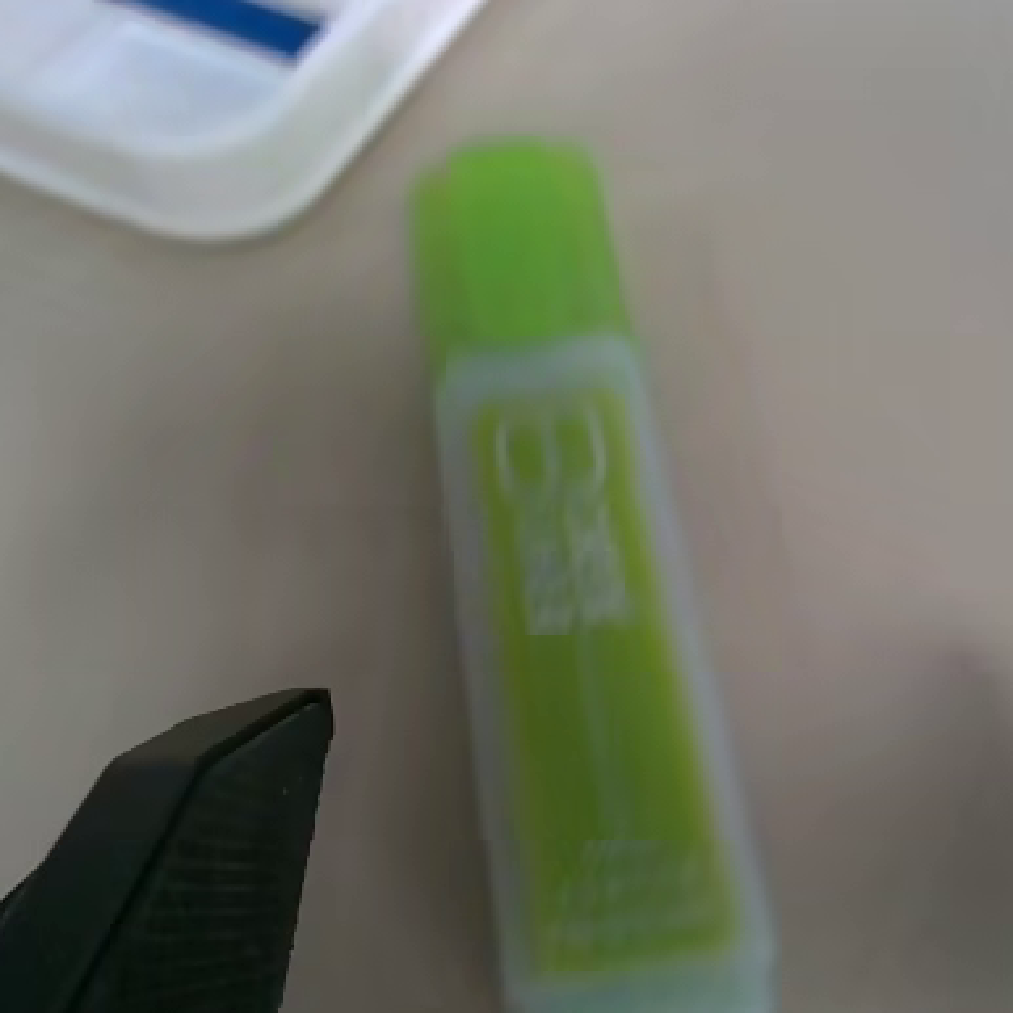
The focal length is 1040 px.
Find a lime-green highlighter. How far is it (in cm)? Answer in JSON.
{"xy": [633, 925], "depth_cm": 9.7}
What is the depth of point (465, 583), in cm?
11.5
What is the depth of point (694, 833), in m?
0.100
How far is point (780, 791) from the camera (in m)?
0.116
